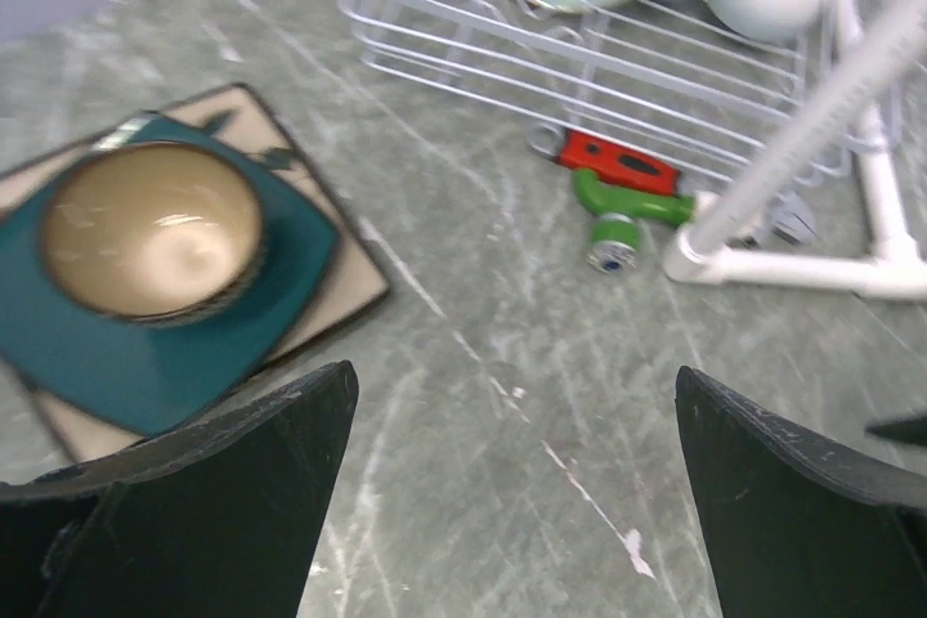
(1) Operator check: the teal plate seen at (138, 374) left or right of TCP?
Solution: left
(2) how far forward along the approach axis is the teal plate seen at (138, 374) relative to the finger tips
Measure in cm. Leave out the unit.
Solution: 9.5
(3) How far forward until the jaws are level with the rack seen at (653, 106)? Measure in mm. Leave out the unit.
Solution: 365
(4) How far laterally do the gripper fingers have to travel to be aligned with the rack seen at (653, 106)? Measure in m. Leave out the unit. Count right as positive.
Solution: 0.104
